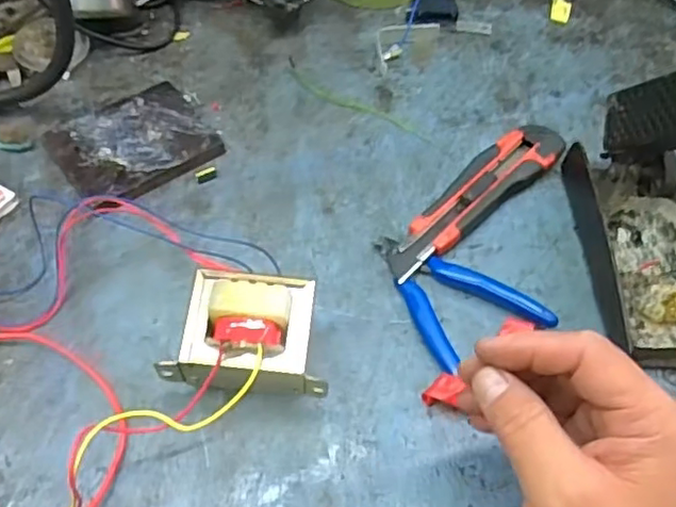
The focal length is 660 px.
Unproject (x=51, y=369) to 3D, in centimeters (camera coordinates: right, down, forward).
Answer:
(-16.8, 6.8, 38.6)

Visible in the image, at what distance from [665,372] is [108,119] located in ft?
1.37

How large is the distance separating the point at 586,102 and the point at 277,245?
288 millimetres

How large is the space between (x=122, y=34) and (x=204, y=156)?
6.18 inches

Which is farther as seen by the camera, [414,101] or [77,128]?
[414,101]

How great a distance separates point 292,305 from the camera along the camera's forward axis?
36.2 cm

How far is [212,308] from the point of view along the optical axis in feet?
1.15

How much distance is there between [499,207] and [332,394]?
183mm

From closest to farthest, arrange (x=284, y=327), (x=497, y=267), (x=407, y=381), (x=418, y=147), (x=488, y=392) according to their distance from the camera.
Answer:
(x=488, y=392)
(x=284, y=327)
(x=407, y=381)
(x=497, y=267)
(x=418, y=147)

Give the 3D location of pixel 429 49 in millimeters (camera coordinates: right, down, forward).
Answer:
(79, -176, 580)

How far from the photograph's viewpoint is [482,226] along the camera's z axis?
0.47m

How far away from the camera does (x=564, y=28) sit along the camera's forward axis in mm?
610

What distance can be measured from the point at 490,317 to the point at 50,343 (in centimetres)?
27.1

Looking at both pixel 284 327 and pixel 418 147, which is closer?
pixel 284 327

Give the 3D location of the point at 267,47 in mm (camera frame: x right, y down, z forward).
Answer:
(-60, -175, 566)

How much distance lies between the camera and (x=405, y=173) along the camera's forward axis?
49.4 cm

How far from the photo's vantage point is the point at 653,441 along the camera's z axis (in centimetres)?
26.2

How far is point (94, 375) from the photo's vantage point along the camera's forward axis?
1.265 feet

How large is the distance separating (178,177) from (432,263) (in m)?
0.19

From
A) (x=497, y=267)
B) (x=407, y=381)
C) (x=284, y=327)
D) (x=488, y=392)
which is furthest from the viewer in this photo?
(x=497, y=267)

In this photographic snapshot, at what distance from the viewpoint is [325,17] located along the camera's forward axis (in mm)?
594

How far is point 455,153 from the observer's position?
506 millimetres

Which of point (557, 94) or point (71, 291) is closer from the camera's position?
point (71, 291)
